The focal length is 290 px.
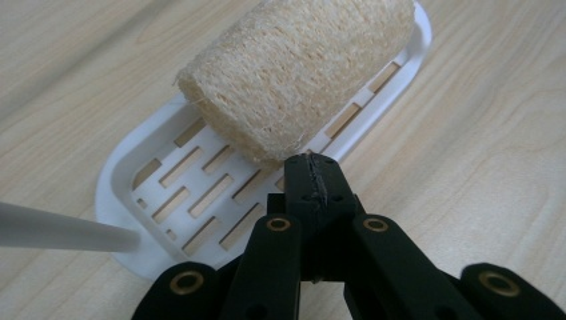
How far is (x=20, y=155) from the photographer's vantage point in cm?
12.3

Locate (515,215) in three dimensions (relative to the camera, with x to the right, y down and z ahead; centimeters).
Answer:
(9.8, 2.3, 12.1)

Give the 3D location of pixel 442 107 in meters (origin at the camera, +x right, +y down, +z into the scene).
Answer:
(0.076, -0.025, 0.137)

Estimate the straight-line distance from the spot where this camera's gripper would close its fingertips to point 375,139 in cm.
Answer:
4.0

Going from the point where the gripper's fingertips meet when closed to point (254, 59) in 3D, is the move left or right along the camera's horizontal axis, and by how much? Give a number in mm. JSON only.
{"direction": "left", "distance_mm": 19}

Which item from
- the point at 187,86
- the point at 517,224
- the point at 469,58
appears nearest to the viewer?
the point at 187,86

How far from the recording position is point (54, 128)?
128 mm

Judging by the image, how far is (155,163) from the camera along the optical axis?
122mm

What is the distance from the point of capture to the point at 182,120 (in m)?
0.12

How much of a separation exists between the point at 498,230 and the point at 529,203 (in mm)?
20

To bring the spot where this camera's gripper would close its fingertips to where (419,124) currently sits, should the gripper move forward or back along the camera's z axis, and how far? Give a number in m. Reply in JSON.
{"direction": "forward", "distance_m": 0.020}

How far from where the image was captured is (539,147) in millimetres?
132

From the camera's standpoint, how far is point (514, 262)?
4.53 inches

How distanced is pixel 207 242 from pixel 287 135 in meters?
0.05

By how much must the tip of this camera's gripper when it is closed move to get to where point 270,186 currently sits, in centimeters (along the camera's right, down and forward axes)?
(-1.5, 0.3, 0.7)

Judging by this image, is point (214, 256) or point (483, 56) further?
point (483, 56)

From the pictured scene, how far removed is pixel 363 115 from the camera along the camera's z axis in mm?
129

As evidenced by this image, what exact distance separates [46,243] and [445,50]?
17.6cm

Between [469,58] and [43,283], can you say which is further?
[469,58]

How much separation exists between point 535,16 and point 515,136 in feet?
0.26

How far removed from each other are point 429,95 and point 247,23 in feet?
0.31

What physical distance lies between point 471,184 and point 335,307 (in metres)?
0.08

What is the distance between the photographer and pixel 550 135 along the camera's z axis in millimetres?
134

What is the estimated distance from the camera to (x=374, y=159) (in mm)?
127

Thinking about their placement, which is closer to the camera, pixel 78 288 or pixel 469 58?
pixel 78 288

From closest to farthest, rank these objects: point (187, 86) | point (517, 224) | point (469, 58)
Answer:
point (187, 86), point (517, 224), point (469, 58)

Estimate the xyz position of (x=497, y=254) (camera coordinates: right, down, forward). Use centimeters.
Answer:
(8.6, 3.8, 11.6)
